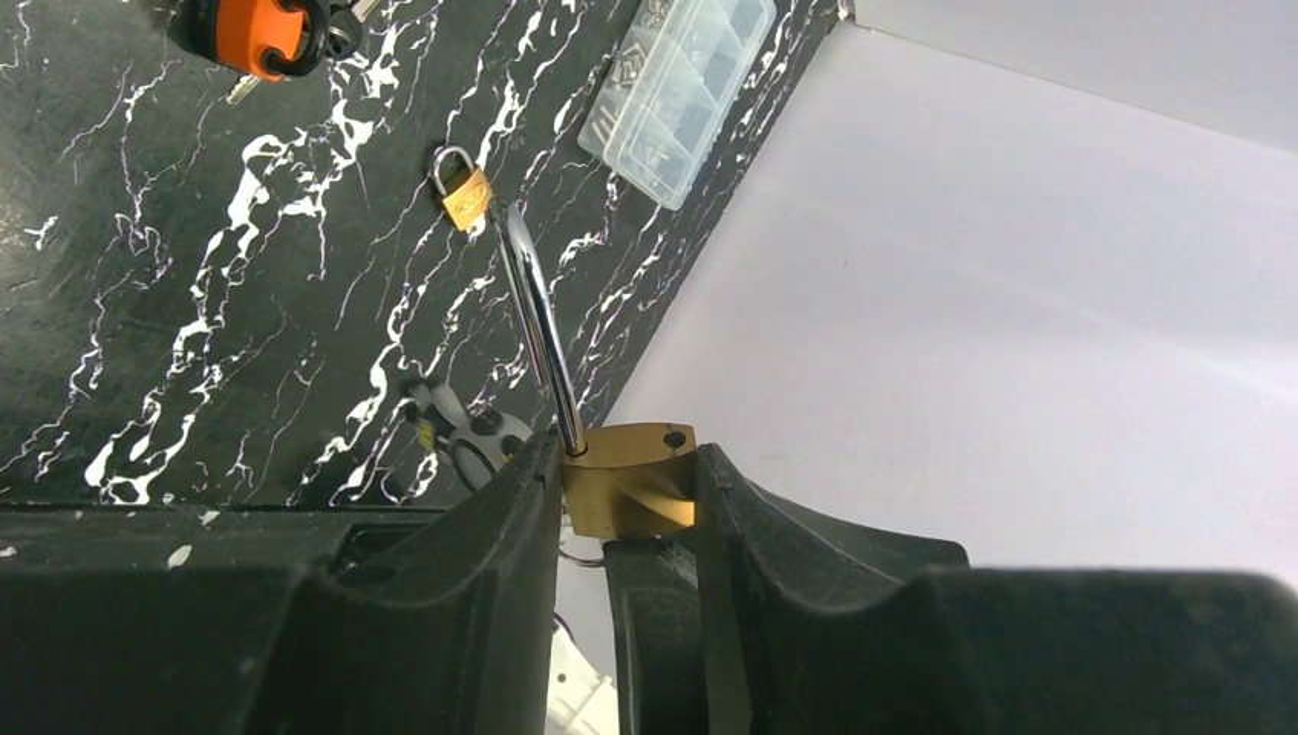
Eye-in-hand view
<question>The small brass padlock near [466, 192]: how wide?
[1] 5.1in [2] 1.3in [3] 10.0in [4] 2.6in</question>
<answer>[2]</answer>
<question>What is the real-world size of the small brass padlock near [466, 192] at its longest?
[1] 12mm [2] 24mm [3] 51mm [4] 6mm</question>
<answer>[3]</answer>
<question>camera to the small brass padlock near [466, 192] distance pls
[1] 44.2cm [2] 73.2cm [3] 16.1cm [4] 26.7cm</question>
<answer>[1]</answer>
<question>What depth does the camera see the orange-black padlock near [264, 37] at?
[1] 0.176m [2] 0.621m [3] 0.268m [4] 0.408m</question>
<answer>[3]</answer>
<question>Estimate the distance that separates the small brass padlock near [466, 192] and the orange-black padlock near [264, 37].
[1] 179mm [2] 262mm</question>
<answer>[1]</answer>
